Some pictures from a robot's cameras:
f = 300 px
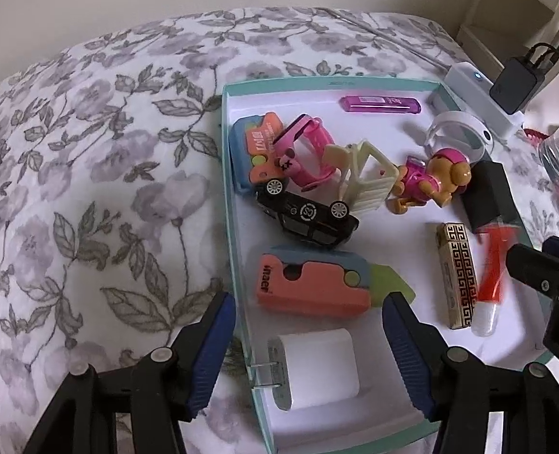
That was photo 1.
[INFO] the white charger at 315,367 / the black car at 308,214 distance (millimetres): 92
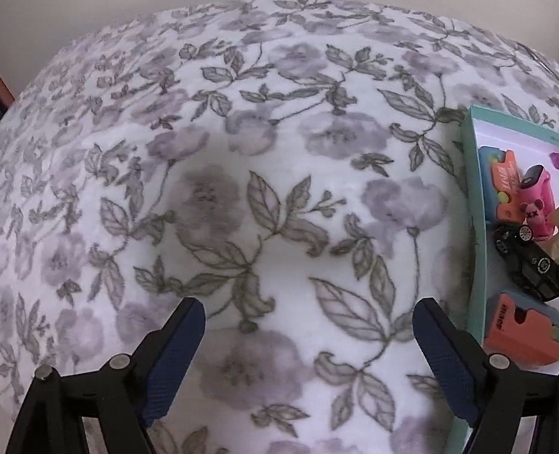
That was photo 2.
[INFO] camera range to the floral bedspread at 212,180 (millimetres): 239
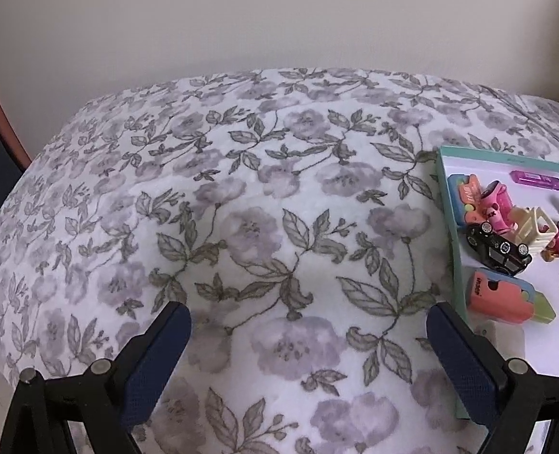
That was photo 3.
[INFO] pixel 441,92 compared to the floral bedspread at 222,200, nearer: floral bedspread at 222,200
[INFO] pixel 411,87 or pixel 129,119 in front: pixel 411,87
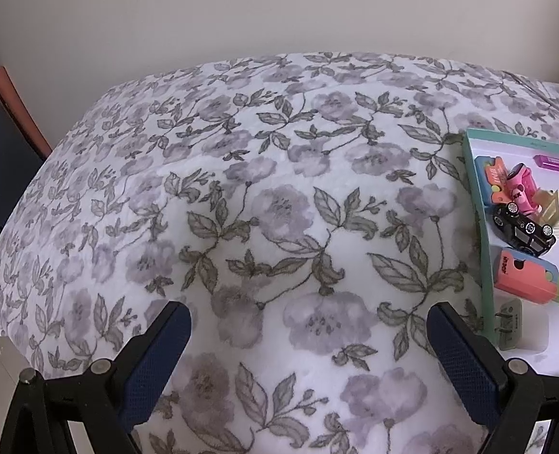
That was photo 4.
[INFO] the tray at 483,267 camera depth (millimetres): 212
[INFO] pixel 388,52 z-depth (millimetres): 474
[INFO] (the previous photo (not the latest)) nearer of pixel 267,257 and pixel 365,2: pixel 267,257
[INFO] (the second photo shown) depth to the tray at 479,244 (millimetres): 161
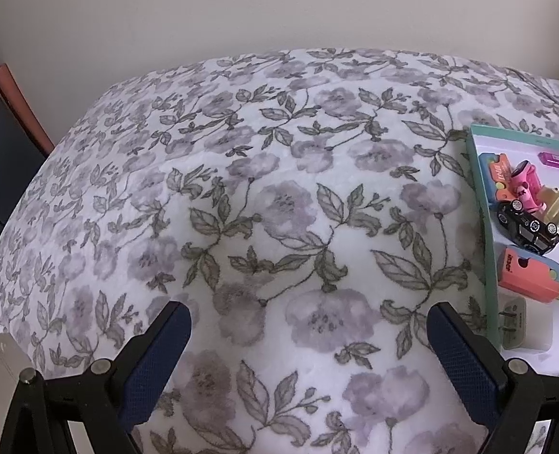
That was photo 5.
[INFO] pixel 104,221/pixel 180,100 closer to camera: pixel 104,221
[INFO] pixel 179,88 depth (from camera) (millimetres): 552
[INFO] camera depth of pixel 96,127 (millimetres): 576
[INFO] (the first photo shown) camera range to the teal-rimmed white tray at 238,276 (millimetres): 183
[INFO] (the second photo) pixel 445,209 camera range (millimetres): 197
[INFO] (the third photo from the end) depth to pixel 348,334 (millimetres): 232
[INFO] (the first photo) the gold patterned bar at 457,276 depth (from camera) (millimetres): 178
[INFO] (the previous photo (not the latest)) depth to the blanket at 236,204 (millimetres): 335
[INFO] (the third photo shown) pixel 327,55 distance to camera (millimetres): 503
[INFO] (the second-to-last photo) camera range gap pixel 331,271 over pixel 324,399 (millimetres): 61
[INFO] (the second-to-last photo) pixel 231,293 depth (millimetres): 275
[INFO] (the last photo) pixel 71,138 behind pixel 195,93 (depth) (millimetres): 84
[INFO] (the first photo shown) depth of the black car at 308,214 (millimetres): 183
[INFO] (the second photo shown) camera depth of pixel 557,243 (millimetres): 153
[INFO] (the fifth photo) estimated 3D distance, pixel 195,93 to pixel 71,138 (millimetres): 387
